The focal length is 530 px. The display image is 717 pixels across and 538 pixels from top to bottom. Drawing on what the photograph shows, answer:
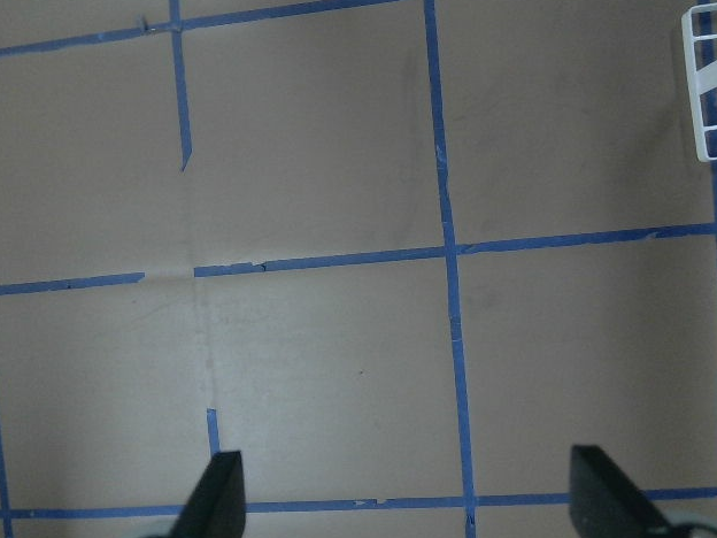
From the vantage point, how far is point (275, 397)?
52.6 cm

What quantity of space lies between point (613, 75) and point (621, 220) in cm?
12.9

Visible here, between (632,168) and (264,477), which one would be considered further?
(264,477)

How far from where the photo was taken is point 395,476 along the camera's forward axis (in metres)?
0.516

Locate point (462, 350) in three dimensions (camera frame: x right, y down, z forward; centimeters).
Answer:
(9.8, 7.6, 50.1)

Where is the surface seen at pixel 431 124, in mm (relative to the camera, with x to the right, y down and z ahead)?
(67, -133, 493)

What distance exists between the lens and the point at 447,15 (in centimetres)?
48.6

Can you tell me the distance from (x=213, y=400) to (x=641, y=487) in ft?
1.358

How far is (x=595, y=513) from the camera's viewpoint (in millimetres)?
129

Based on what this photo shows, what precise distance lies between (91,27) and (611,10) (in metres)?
0.492

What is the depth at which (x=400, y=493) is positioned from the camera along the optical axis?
516 millimetres

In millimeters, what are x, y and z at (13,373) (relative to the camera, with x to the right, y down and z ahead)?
(-361, 109, 559)

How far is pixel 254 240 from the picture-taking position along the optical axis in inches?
20.47

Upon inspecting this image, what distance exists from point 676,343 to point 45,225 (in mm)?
618

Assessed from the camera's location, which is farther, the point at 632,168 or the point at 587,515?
the point at 632,168

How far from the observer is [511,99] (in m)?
0.483

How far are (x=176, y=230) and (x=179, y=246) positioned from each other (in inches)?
0.64

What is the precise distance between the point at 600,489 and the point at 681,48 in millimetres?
475

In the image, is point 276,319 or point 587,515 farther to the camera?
point 276,319

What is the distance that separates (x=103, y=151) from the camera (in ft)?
1.750

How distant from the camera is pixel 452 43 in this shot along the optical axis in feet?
1.598
